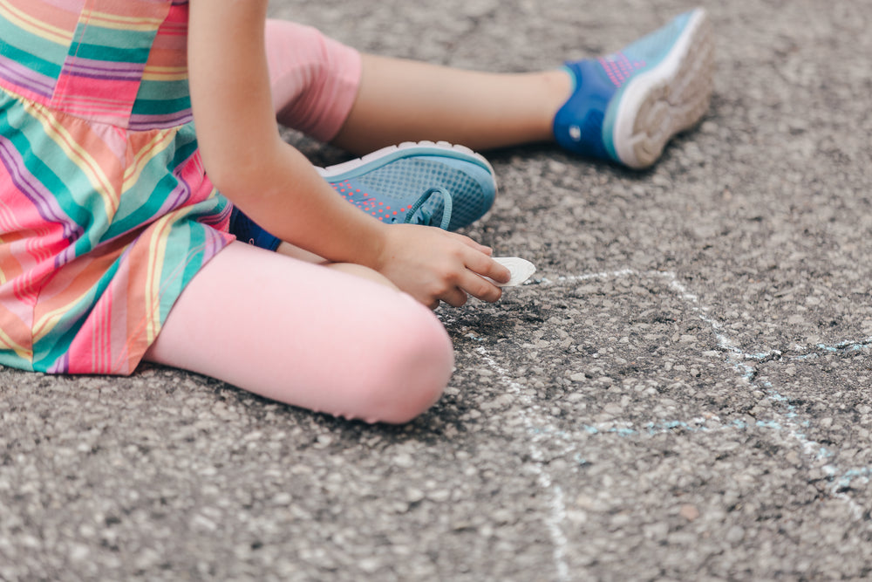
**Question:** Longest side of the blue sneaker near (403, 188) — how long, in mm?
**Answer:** approx. 204 millimetres

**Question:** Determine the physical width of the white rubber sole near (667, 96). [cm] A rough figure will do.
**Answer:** approx. 7 centimetres

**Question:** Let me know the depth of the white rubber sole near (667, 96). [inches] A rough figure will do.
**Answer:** approx. 49 inches

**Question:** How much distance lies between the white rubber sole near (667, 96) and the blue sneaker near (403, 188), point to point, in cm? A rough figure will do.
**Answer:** approx. 30 centimetres

